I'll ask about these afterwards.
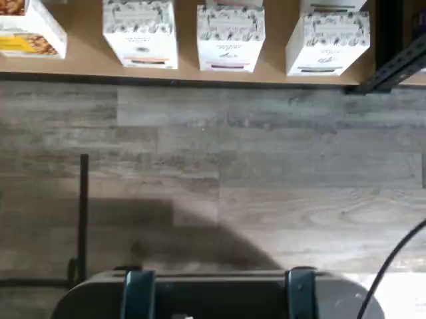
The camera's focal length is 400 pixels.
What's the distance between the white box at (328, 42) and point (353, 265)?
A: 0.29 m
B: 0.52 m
B
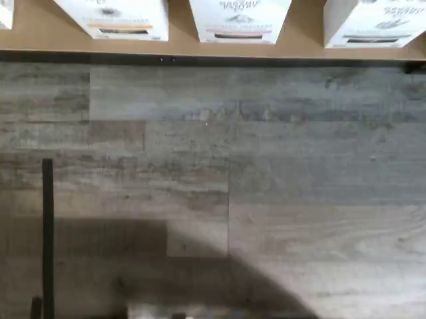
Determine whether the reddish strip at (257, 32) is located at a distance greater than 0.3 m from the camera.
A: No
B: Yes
B
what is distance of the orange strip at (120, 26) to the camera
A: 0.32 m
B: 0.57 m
B
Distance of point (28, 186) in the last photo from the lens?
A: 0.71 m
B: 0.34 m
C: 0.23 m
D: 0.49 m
A
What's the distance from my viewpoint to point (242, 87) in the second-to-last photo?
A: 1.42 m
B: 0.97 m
B
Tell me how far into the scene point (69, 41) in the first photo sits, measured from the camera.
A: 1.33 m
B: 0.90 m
B
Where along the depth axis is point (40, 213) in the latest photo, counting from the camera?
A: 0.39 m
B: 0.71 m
B
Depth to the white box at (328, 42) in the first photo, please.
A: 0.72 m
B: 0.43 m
A
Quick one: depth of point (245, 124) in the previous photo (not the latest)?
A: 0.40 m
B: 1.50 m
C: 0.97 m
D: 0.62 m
C
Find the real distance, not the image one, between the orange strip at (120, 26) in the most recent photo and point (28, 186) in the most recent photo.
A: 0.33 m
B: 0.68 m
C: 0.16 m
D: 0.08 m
A
